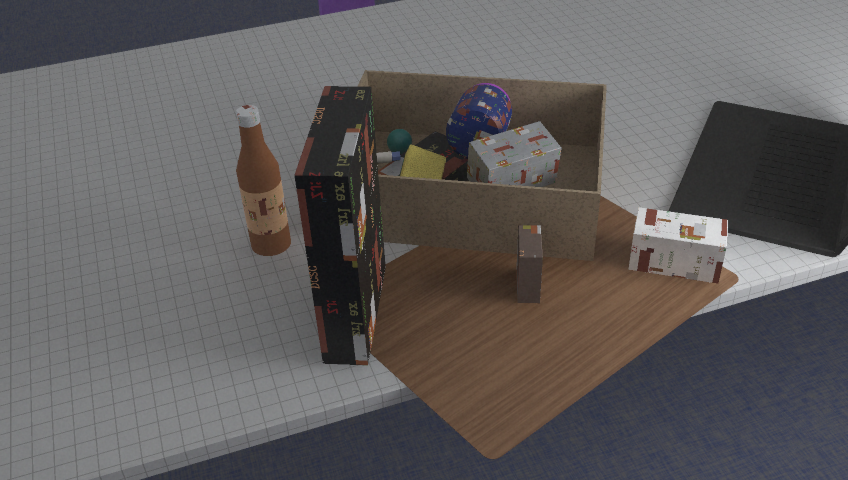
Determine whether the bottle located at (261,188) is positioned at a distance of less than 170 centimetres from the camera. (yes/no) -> Yes.
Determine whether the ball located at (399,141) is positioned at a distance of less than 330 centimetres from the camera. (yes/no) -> Yes.
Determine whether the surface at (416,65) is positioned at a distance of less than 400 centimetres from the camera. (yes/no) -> Yes.
